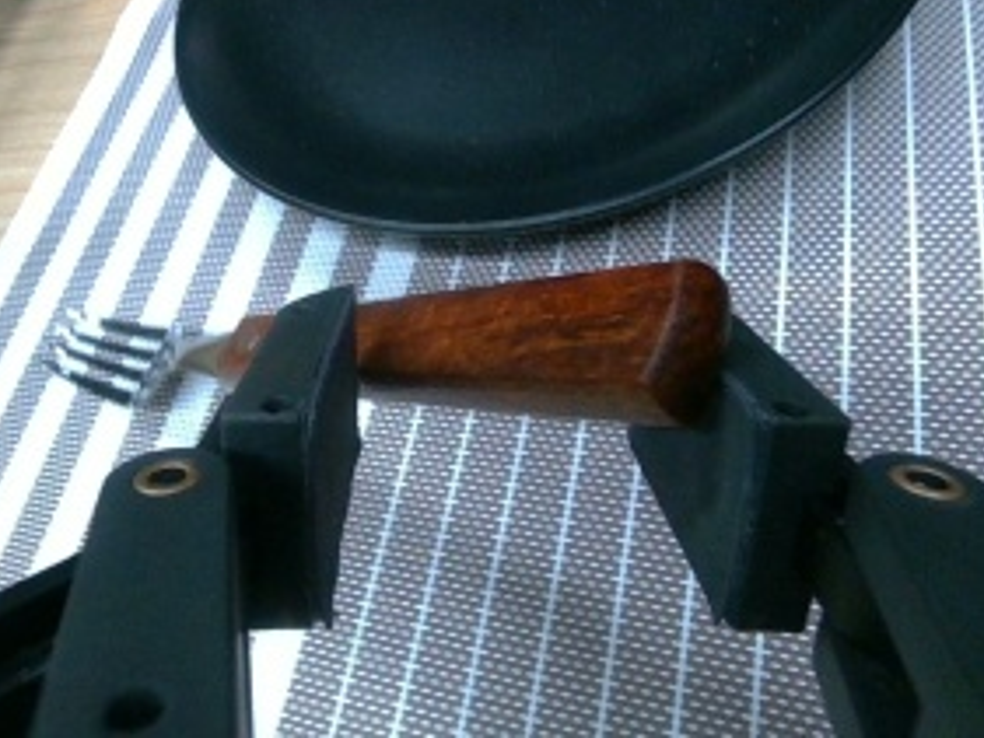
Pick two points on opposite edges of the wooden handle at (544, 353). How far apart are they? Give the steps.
Actual span ~ 1.5 cm
Edge pixels: (544, 281), (544, 410)
Span in the image = 410 - 281 = 129 px
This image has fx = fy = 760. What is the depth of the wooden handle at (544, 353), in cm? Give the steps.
Distance from the camera = focal length * actual span / span in the image = 760 * 1.5 / 129 = 8.8 cm
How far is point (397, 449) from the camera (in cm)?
17.7
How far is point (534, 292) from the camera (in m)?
0.090
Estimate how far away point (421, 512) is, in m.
0.168
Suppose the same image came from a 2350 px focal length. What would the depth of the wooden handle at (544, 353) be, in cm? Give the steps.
Distance from the camera = focal length * actual span / span in the image = 2350 * 1.5 / 129 = 27.3 cm
